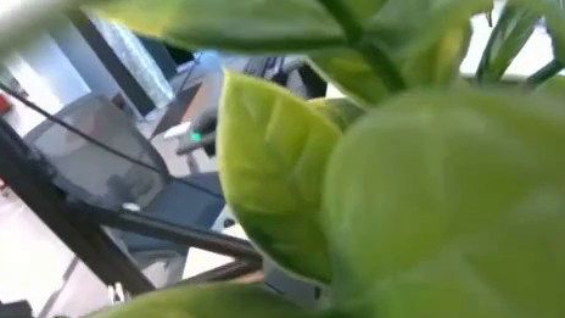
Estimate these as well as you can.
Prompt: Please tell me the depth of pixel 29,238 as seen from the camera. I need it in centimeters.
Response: roughly 350.5 centimeters

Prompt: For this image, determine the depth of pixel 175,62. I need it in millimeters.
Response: roughly 5945 millimeters

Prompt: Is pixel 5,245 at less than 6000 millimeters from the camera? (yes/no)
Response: yes

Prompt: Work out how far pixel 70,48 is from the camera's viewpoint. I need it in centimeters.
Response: roughly 479.2 centimeters

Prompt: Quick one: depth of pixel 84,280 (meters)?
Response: roughly 2.521 meters

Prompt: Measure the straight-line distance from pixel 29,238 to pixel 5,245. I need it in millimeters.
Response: roughly 355 millimeters

